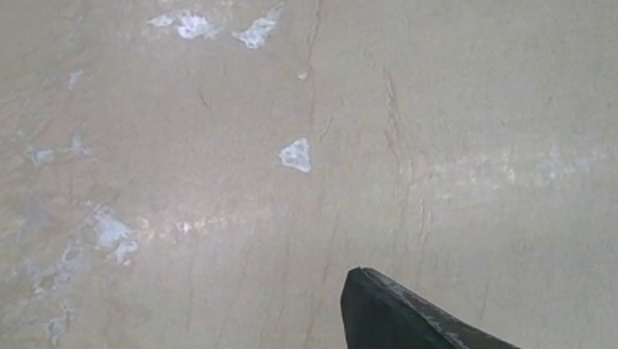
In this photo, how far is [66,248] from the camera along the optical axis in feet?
1.229

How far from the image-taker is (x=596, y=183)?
0.358m

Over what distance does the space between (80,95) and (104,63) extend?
0.023 m

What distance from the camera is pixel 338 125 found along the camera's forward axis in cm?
36.8

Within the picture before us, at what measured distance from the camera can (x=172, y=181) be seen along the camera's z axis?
1.224 ft

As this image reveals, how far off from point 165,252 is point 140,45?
117mm

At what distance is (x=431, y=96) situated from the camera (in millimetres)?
366

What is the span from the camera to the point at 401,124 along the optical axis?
0.366m

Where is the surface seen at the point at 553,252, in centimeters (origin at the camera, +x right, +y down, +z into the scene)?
(11.3, 3.7, 35.8)

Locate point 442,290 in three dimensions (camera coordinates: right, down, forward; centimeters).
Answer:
(6.3, 5.7, 36.0)

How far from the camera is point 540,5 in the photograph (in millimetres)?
365

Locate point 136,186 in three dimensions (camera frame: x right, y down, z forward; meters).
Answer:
(-0.096, 0.007, 0.374)

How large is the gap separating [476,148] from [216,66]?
139 mm

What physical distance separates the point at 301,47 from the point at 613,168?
0.160 m

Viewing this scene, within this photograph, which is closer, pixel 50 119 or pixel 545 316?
pixel 545 316

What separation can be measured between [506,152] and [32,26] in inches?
10.57

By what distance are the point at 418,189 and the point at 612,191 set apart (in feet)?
0.286

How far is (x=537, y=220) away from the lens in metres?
0.359

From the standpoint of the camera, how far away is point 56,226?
0.376m
